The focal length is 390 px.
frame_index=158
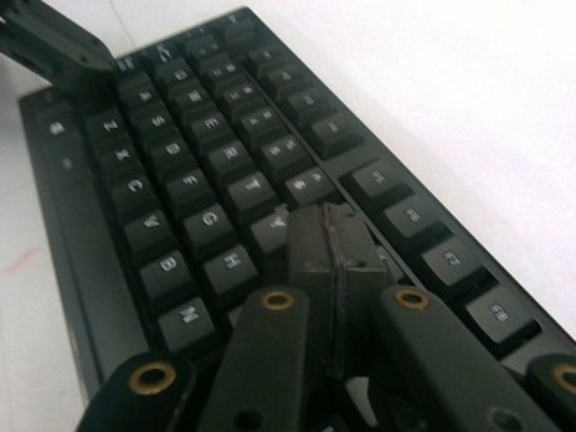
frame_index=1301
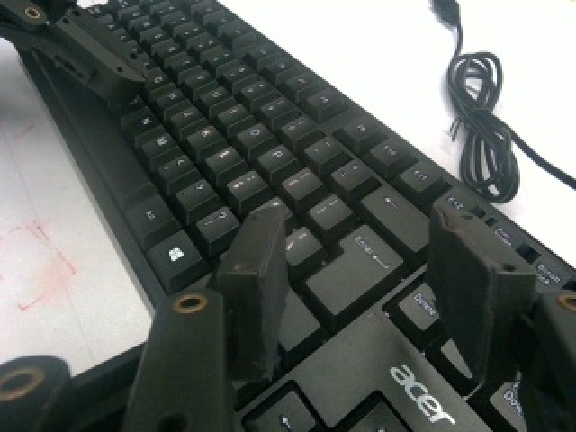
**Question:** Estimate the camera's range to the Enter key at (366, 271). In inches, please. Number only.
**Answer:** 5.4

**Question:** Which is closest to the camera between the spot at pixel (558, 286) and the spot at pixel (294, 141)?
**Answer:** spot at pixel (558, 286)

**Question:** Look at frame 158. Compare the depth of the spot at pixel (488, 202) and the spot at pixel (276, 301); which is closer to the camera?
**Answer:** spot at pixel (276, 301)

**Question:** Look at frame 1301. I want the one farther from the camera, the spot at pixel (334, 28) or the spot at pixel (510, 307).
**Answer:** spot at pixel (334, 28)

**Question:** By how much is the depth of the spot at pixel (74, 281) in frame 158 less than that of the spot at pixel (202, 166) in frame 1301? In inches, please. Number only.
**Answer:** 2.0

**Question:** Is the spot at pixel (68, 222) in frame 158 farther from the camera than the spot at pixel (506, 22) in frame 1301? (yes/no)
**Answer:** No

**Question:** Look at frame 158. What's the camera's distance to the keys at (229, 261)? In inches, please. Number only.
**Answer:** 4.9

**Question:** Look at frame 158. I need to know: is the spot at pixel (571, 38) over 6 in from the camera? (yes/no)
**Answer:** Yes

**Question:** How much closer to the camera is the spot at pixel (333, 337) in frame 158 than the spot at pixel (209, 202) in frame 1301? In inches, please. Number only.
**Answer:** 3.4

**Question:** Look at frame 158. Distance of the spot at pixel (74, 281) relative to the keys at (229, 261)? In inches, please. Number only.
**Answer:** 2.1

